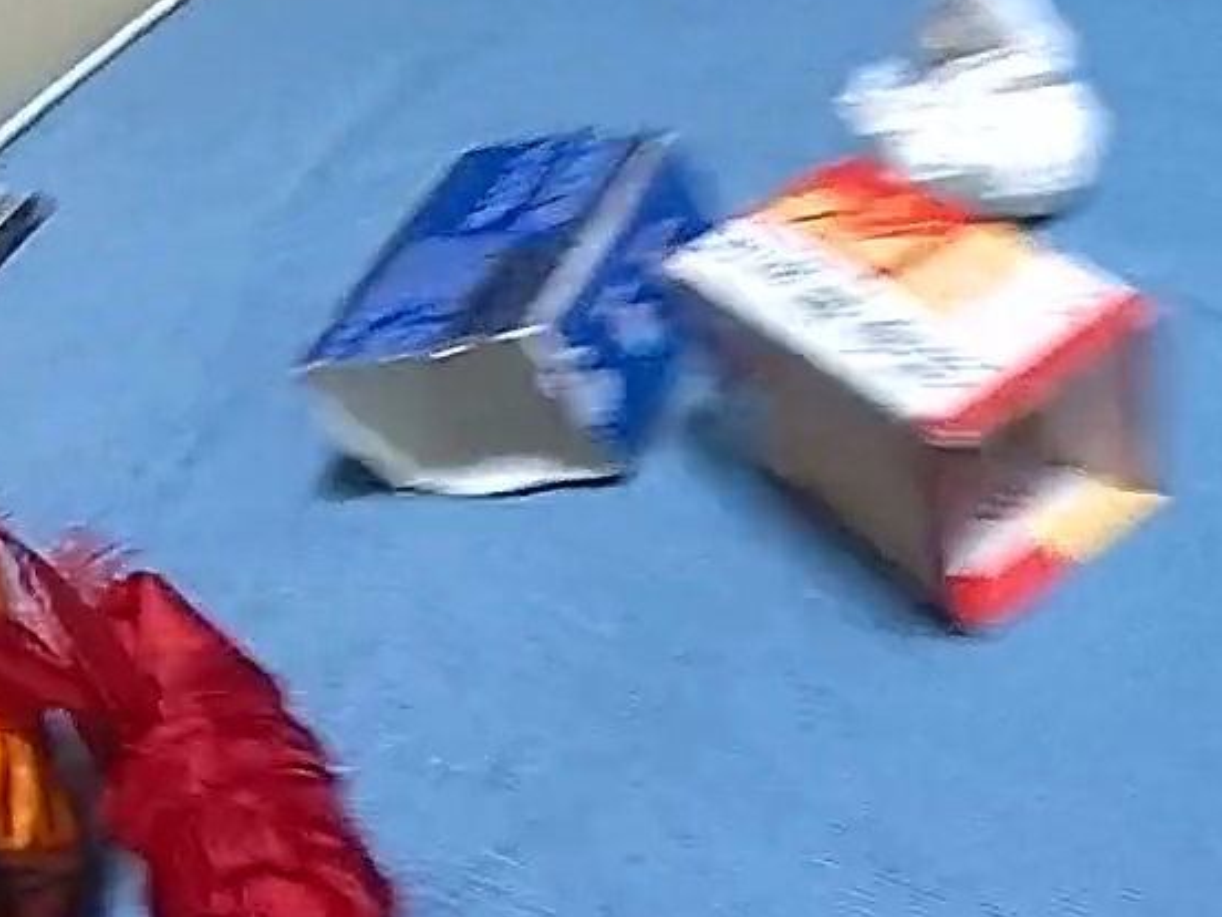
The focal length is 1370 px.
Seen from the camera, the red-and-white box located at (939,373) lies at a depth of 21.5 cm.
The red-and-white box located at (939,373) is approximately 6.3 cm in width.
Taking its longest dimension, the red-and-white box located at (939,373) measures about 9.4 cm.
